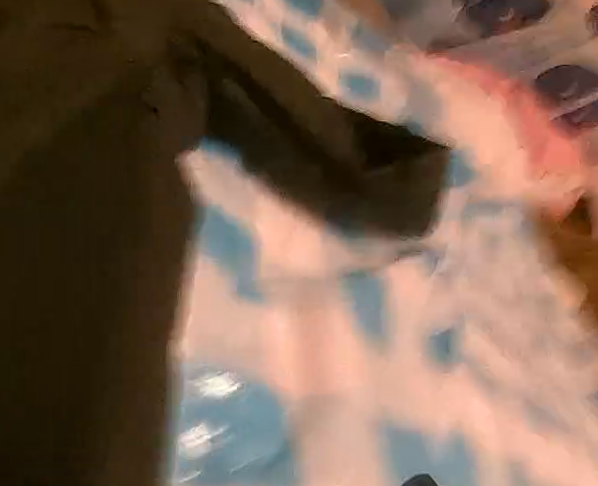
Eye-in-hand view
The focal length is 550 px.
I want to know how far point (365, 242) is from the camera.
36.9 centimeters.
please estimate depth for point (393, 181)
36.7 centimeters.
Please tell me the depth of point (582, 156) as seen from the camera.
128.3 centimeters.
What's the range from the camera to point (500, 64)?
122.5 centimeters.
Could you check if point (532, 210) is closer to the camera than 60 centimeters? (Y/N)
N.
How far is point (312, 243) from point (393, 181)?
8.4 centimeters.
